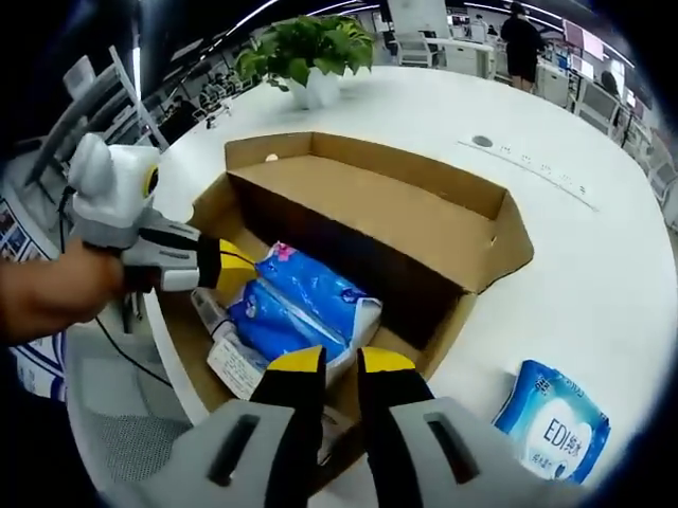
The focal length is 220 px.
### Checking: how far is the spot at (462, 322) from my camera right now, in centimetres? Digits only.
9.4

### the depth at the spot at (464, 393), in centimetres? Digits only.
13.3

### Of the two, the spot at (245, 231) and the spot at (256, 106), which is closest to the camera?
spot at (245, 231)

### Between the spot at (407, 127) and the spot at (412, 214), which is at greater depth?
spot at (407, 127)

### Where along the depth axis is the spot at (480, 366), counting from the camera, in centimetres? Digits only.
14.1

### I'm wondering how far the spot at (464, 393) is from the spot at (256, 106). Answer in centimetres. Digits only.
109.2

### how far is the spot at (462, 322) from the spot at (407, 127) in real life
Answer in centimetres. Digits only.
38.9

